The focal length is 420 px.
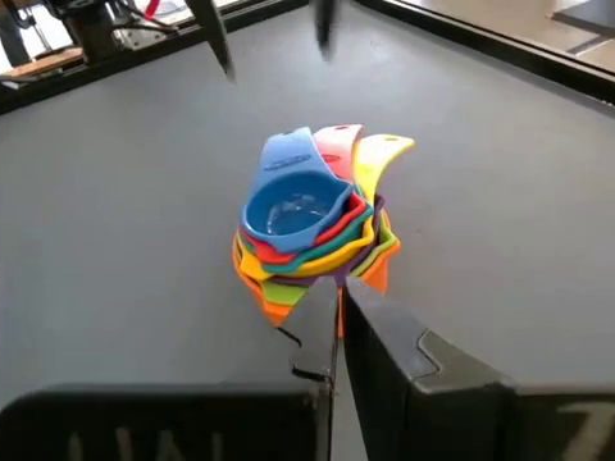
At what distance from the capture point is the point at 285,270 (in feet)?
0.586

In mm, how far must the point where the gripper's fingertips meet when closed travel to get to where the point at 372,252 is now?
85

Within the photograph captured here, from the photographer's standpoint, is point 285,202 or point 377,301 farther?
point 285,202

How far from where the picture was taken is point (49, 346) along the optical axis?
0.835ft

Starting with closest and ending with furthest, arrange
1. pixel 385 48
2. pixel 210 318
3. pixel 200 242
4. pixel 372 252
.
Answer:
pixel 372 252 < pixel 210 318 < pixel 200 242 < pixel 385 48

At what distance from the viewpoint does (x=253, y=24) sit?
613 mm

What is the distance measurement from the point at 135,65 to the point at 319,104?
30.8 centimetres

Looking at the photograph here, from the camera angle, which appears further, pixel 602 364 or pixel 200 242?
pixel 200 242

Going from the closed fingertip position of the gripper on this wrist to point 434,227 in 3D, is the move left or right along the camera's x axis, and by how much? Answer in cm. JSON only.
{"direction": "right", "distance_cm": 7.0}

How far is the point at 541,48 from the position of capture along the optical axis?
0.376 meters

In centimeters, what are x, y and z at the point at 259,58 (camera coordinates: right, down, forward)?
(-5.8, -20.9, 51.8)

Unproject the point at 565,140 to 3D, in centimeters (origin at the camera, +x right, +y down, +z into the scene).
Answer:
(18.8, -6.6, 30.9)

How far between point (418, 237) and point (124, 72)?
47.9cm

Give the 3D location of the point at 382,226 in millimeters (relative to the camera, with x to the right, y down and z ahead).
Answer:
(35, -2, 200)

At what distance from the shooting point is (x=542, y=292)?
0.224 m

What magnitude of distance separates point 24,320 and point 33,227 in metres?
0.103

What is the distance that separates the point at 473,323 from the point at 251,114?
29.4cm

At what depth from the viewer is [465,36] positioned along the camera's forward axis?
17.27 inches

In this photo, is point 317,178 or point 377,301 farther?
point 317,178

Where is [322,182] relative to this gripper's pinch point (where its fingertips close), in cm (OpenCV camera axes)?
(-0.3, -4.3, 10.2)

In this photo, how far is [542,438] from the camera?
38 millimetres

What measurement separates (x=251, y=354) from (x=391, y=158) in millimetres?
129

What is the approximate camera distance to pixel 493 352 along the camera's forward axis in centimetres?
20.5

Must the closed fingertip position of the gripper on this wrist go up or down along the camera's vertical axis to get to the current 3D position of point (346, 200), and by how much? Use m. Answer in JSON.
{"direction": "up", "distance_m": 0.033}

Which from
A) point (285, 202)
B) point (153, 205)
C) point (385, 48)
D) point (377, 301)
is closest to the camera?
point (377, 301)

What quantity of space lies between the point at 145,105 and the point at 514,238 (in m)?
0.405

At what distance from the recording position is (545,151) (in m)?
0.304
